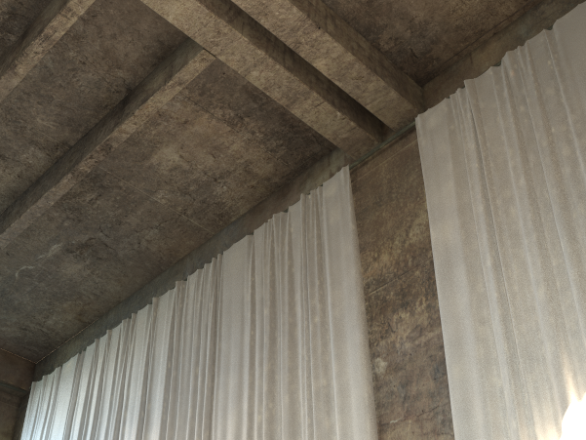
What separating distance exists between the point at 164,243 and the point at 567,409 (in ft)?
25.3

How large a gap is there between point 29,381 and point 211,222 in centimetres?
533

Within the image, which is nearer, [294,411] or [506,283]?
[506,283]

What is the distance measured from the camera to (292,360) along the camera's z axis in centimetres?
994

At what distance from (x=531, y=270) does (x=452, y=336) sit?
100 centimetres

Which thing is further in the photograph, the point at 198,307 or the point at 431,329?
the point at 198,307

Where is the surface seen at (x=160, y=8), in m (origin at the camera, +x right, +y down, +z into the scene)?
(-1.42, -2.26, 9.41)

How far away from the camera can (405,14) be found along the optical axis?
10120 mm

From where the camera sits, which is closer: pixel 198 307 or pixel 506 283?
pixel 506 283

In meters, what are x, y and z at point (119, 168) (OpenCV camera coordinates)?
(-2.41, -0.71, 12.01)

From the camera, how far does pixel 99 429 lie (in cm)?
1254

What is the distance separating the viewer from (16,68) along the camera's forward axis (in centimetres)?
1002

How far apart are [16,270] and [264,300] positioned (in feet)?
16.3

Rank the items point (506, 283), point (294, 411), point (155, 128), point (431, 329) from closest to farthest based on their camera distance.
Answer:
point (506, 283) < point (431, 329) < point (294, 411) < point (155, 128)

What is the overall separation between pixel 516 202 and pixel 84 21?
17.6ft

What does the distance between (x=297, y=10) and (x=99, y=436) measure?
6.86 meters

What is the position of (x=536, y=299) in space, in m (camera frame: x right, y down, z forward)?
(2.21, 0.72, 7.71)

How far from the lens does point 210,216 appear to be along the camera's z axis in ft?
41.9

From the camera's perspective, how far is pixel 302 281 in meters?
10.5

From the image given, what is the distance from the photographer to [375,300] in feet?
31.6

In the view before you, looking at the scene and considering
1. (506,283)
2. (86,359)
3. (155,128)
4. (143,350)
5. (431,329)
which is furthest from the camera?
(86,359)

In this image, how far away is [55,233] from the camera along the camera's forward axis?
13.0 m

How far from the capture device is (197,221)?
12.9 meters
